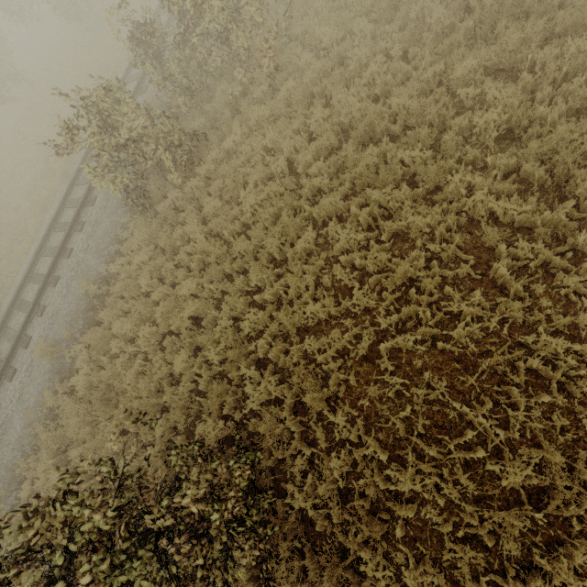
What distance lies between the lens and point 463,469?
4.29 metres

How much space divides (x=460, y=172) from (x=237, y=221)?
508cm

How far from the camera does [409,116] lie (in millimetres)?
6738

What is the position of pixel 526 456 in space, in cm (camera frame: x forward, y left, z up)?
(404, -322, -224)

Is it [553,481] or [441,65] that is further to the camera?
[441,65]

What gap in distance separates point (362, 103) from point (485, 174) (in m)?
3.33

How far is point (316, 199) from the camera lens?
277 inches

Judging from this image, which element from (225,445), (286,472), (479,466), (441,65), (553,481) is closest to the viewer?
(553,481)

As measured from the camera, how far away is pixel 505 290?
479cm

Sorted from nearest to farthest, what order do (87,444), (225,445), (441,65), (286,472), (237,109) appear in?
1. (286,472)
2. (225,445)
3. (441,65)
4. (87,444)
5. (237,109)

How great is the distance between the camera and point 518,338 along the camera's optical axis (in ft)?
13.9

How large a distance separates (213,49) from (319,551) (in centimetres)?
1244

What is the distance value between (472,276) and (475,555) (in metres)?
4.03

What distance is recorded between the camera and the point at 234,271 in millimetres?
7406

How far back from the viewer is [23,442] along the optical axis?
8.23 m

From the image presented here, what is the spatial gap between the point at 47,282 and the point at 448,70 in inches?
511

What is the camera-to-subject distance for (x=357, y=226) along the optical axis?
6.39 m

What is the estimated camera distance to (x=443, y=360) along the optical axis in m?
4.85

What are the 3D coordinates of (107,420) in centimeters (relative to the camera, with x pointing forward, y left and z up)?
(755, 478, -327)

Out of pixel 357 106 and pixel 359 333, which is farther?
pixel 357 106

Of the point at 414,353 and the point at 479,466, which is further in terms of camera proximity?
the point at 414,353

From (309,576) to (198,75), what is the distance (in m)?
13.1

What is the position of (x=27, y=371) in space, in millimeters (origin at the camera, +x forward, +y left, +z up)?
(9000, 8142, -2377)
